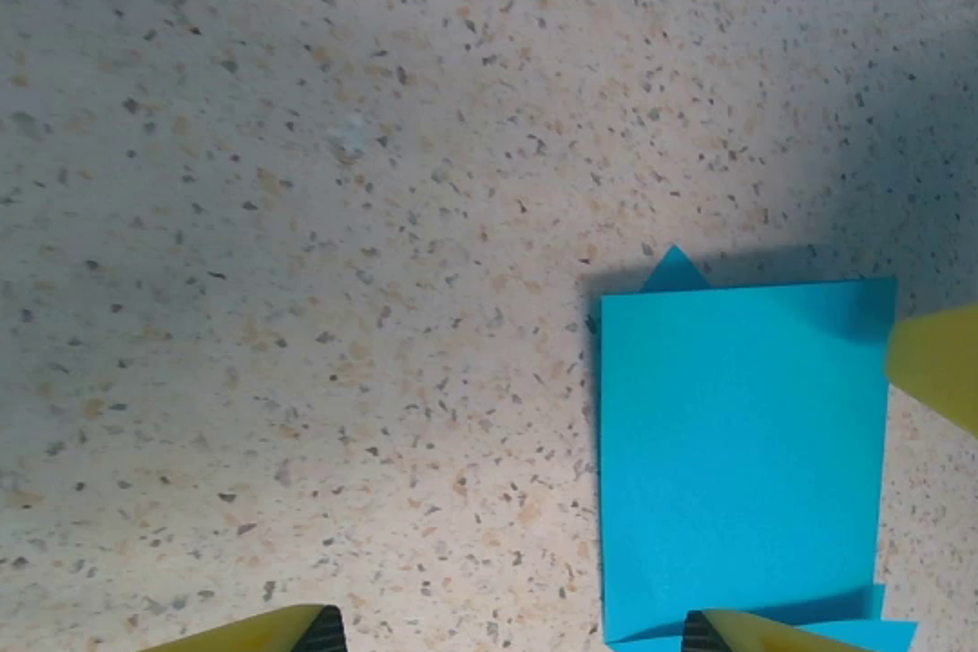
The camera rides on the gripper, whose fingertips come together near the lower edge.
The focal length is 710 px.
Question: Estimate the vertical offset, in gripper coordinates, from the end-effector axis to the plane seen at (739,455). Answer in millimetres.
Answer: Down by 37 mm.

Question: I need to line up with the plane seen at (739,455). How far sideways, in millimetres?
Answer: Right by 64 mm.

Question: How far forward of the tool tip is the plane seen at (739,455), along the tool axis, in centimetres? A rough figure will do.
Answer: 10 cm.

